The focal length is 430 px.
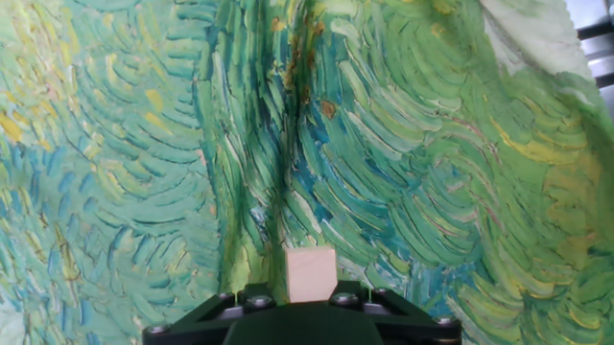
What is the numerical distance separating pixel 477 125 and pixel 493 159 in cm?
2.8

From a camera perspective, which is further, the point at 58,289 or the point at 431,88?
the point at 431,88

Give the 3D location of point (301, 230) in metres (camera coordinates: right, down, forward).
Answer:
(-0.006, 0.043, 0.297)

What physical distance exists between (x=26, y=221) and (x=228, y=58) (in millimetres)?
168

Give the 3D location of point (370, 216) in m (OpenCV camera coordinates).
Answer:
(0.043, 0.033, 0.303)

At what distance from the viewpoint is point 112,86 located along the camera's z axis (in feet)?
0.957

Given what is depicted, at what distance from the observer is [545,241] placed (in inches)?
12.47

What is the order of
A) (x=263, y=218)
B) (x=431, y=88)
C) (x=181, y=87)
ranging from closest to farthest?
1. (x=263, y=218)
2. (x=181, y=87)
3. (x=431, y=88)

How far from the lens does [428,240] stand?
0.306 metres

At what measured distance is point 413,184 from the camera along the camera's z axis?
309mm

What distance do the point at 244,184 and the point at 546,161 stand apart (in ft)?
0.727

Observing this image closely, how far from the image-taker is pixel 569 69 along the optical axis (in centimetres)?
33.1

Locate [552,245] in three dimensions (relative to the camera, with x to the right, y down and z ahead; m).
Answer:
(0.176, 0.056, 0.317)

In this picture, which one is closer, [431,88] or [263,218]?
[263,218]

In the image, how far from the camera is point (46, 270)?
10.88 inches

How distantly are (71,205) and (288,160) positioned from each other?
14.3cm

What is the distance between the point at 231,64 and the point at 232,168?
72 mm

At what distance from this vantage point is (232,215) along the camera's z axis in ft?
0.934

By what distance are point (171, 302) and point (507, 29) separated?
1.018 feet

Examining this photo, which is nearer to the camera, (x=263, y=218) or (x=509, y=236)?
(x=263, y=218)

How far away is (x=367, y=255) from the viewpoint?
0.300 m

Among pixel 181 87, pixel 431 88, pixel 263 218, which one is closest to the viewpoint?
pixel 263 218

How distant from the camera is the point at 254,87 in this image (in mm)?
301
